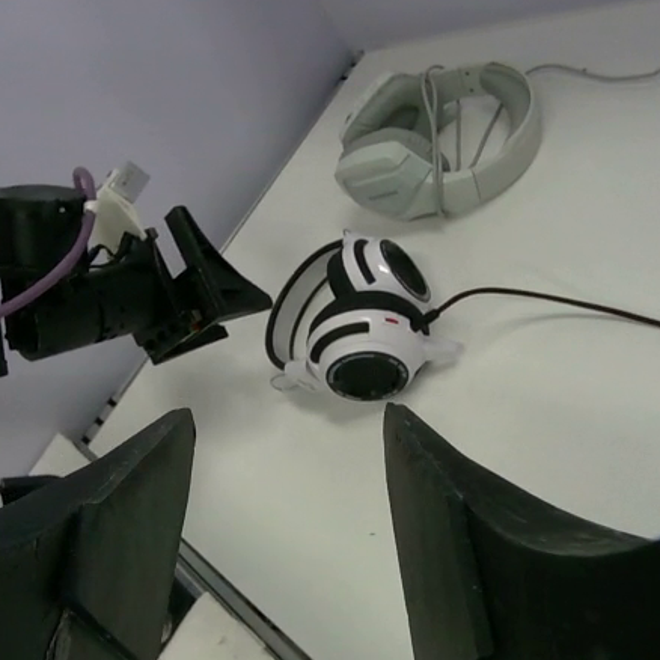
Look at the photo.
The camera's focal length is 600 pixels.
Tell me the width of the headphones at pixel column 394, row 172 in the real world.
~7.6 inches.
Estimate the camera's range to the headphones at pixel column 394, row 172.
~22.0 inches.
